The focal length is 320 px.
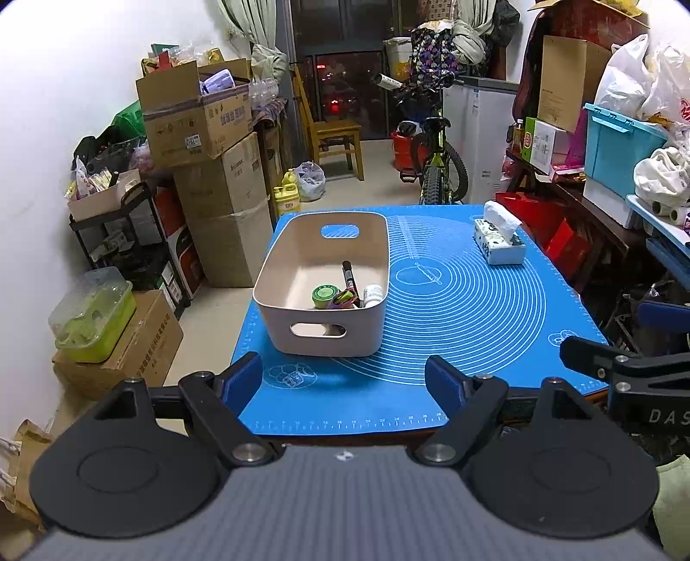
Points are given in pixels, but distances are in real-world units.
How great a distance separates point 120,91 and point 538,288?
1.92m

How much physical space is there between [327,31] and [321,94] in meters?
0.71

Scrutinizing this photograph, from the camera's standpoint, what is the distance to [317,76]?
9.272 ft

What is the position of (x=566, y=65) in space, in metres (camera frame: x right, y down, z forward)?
(0.892, -0.872, 0.839)

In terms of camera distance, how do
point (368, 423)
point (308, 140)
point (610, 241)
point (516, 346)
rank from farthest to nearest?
point (308, 140) > point (610, 241) > point (516, 346) > point (368, 423)

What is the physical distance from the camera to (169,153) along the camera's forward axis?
95.9cm

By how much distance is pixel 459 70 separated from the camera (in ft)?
5.93

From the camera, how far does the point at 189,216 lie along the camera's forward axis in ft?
3.98

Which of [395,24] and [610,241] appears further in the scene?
[395,24]

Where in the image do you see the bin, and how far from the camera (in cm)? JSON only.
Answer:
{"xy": [324, 289], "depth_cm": 58.2}

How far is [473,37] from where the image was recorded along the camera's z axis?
154.3 cm

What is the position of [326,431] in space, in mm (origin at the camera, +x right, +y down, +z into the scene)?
(-25, 200, 399)

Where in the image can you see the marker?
(348, 278)

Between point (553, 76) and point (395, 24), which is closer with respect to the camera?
point (553, 76)

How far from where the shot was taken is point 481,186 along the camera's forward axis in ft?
5.66

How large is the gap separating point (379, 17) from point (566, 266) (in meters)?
3.01

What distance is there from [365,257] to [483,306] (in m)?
0.27

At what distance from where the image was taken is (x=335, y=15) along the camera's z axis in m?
2.42

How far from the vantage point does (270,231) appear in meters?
1.58
